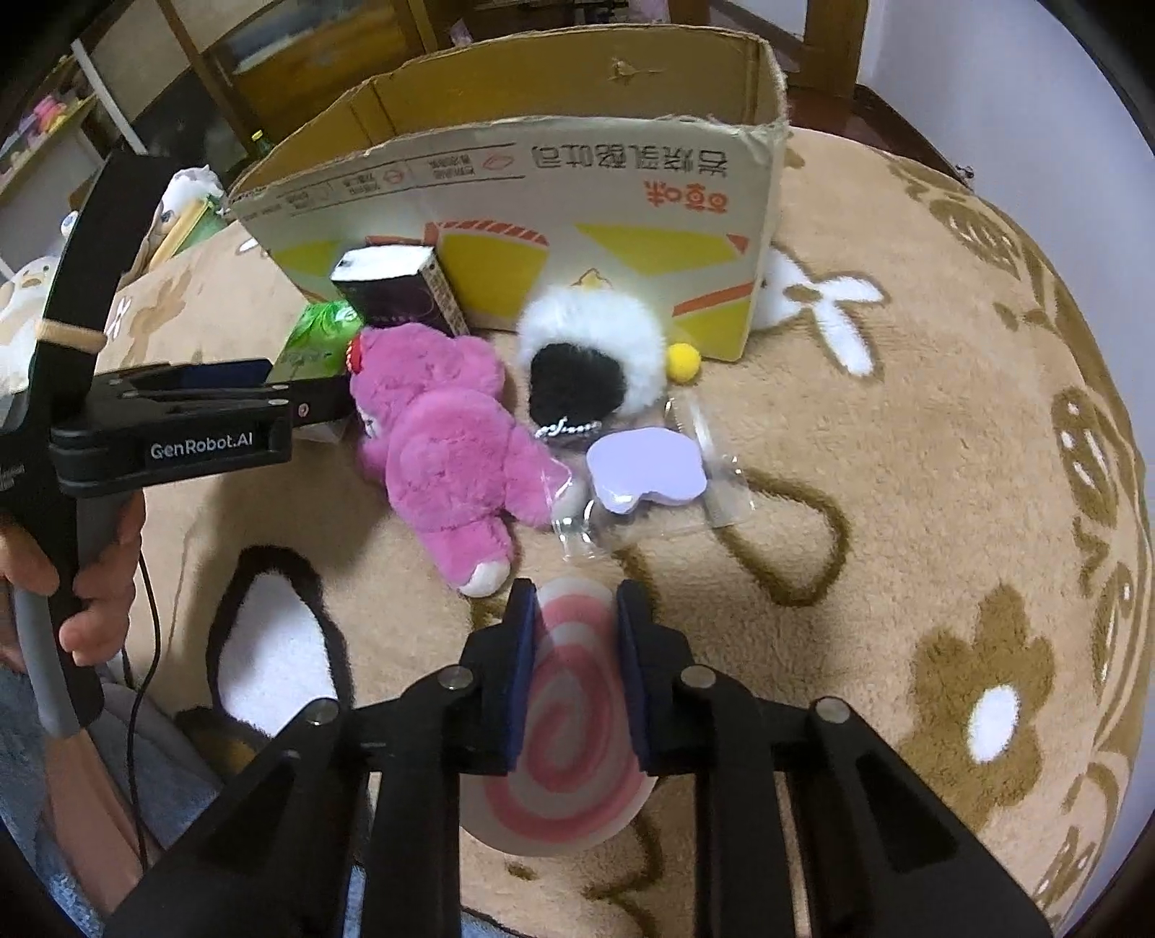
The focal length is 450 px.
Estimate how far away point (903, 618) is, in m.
0.13
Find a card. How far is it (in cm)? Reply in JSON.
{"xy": [645, 473], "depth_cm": 15.1}
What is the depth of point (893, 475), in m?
0.15
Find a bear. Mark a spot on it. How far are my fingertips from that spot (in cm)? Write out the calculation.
Where the fingertips would meet: at (579, 601), depth ≈ 12.9 cm
Bear: at (448, 448), depth ≈ 14.5 cm
Ahead = object depth - fingertip depth = 14.5 - 12.9 = 1.6 cm
Right of the fingertips ≈ -4.4 cm
Down from the fingertips ≈ -4.7 cm
Distance = √(ahead² + right² + down²) = √(1.6² + (-4.4)² + (-4.7)²) = 6.6 cm
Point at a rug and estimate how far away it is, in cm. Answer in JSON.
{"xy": [901, 448], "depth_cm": 15.4}
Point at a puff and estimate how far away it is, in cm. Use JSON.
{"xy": [593, 346], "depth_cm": 15.5}
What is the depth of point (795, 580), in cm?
14.6
